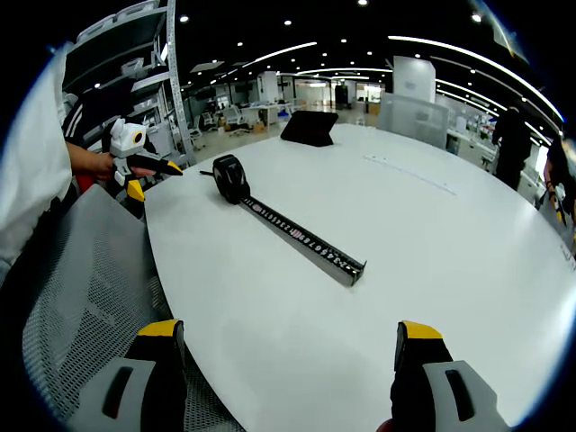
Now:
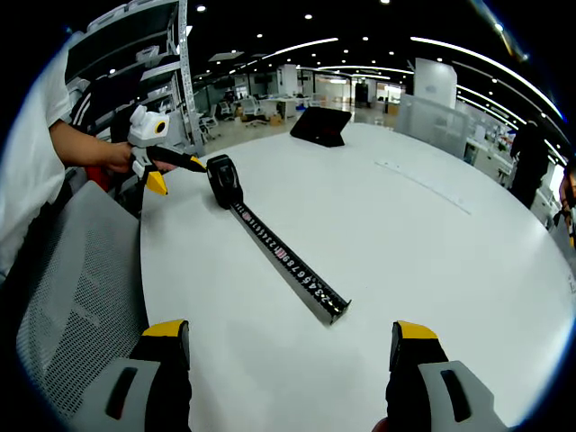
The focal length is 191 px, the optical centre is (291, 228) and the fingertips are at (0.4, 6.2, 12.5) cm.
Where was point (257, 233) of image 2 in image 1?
[271, 220]
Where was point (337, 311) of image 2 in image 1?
[356, 273]
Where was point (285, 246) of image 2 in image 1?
[299, 227]
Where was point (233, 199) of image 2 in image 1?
[241, 194]
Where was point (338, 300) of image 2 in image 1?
[355, 264]
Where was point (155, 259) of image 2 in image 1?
[169, 257]
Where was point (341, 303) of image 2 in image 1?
[358, 266]
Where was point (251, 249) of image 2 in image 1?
[266, 236]
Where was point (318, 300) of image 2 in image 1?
[336, 266]
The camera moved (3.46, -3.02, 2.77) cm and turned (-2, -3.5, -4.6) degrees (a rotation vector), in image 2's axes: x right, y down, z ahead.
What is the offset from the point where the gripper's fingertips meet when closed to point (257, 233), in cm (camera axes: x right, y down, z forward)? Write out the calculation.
Same point in image 1: (271, 220)
Lens distortion: small
Without the rotation = (271, 220) rotated by (2, 3.5, 4.6) degrees = (284, 212)
Shift in x = 284 - 257 = 27 px
Pixels from centre = 284 - 291 = -7 px
Depth = (focal length · move right - pixels from centre · move ahead) / shift = (191 · 3.46 - (-7) · 2.77) / 27 = (660.86 - (-19.39)) / 27 = 680.25 / 27 = 25.2 cm
Right of the camera = (x - centre x) · depth / focal length = (257 - 291) · 25.2 / 191 = -4.5 cm
Down from the camera = (y - centre y) · depth / focal length = (233 - 228) · 25.2 / 191 = 0.7 cm
Offset = (right, down, depth) - fingertips = (-4.5, 0.7, 25.2) - (0.4, 6.2, 12.5) = (-4.9, -5.5, 12.7) cm
Between the fingers? no
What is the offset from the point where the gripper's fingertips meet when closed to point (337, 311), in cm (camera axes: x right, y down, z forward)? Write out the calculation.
Same point in image 1: (356, 273)
Lens distortion: too large to triangulate
Estimated depth ≈ 16.4 cm
Right of the camera ≈ 4.4 cm
Down from the camera ≈ 7.9 cm
Offset = (right, down, depth) - fingertips = (4.4, 7.9, 16.4) - (0.4, 6.2, 12.5) = (4.0, 1.7, 3.9) cm
Between the fingers? no
